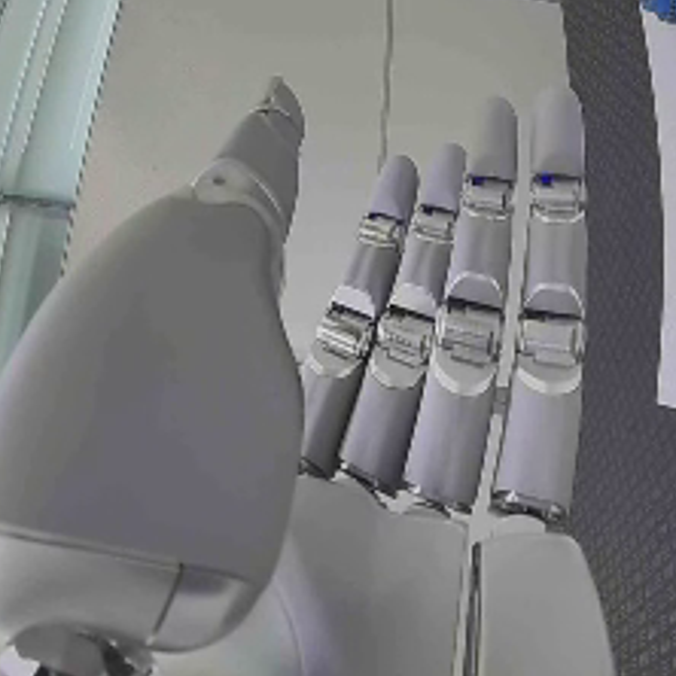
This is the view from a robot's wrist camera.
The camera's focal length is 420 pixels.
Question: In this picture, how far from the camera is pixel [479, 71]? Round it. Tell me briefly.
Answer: Estimated at 90 cm.

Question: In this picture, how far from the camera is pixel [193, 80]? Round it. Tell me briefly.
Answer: Estimated at 99 cm.

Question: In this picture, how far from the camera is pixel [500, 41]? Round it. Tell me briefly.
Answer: Estimated at 89 cm.

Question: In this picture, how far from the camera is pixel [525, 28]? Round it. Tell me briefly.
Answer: Estimated at 88 cm.

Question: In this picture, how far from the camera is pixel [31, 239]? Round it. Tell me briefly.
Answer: Estimated at 143 cm.

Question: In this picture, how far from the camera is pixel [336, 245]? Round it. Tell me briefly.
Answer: Estimated at 96 cm.

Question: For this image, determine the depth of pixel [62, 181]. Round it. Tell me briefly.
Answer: 139 cm from the camera.

